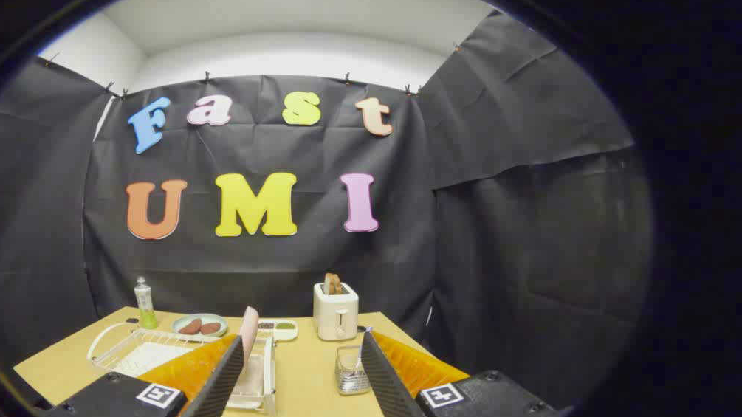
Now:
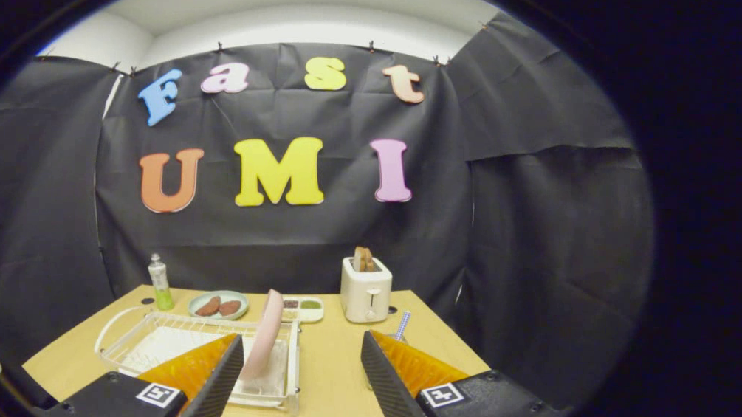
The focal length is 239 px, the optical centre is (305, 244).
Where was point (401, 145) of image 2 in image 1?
[369, 178]
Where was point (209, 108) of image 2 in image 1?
[193, 140]
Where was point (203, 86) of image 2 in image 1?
[189, 117]
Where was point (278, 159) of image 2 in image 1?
[255, 192]
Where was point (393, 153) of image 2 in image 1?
[362, 186]
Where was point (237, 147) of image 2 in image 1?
[218, 180]
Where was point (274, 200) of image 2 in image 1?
[251, 231]
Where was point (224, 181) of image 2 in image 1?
[205, 212]
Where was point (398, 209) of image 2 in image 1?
[366, 239]
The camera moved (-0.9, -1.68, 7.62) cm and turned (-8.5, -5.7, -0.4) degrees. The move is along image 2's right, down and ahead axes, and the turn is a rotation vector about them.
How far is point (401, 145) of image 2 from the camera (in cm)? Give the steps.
In image 1: (369, 178)
Lens distortion: too large to triangulate
Depth by eye ≈ 86.9 cm
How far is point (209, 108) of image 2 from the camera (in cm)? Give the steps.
In image 1: (193, 140)
Lens distortion: too large to triangulate
Depth by eye ≈ 80.9 cm
